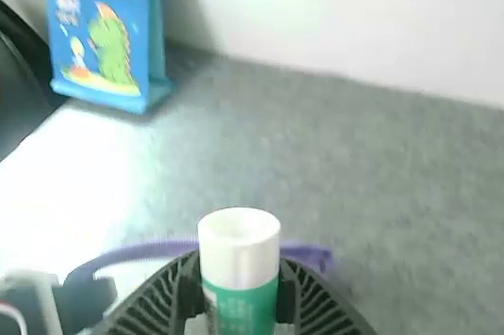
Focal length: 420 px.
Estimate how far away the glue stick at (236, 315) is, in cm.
12.2
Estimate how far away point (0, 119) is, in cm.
76.7
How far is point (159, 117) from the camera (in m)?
0.60
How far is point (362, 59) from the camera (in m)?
0.52
